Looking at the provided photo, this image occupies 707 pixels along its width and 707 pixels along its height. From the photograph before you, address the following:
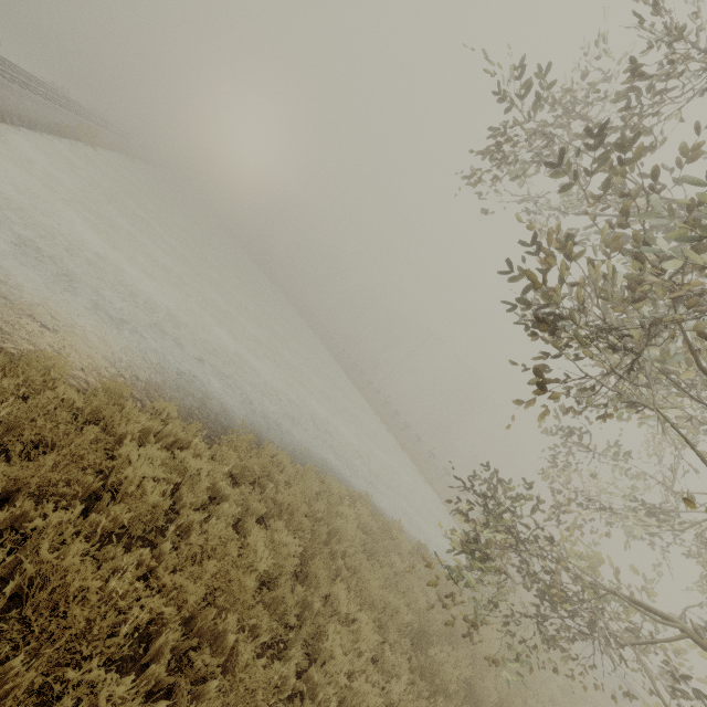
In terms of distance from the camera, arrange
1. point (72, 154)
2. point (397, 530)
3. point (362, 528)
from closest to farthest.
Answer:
point (362, 528) → point (397, 530) → point (72, 154)

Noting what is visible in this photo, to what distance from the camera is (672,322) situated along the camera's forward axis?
10.0 feet

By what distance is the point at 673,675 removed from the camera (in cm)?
495

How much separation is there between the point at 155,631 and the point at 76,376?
13.0 feet

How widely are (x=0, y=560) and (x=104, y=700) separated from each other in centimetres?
148

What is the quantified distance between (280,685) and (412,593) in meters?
4.84

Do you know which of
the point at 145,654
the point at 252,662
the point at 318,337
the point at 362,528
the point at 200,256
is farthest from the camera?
the point at 318,337

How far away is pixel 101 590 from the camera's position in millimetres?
3285

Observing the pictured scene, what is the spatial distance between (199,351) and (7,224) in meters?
5.04

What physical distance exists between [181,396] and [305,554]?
4.22 metres

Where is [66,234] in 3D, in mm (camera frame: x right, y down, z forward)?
(-8249, -3417, 10172)

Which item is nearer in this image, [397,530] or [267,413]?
[397,530]

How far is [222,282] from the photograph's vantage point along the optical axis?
2505 cm

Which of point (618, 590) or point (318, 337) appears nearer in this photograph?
point (618, 590)

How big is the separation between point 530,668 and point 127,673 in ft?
21.8

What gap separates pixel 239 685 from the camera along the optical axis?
11.2 feet

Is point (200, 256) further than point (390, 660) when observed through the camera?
Yes

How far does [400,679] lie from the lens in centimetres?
519

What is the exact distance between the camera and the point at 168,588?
11.7 ft

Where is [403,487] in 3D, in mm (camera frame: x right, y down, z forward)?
(2568, 6858, 18062)

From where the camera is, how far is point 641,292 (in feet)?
11.0

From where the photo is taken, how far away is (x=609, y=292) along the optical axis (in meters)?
3.23

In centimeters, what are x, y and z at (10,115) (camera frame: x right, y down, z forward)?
(-1278, -887, 1317)
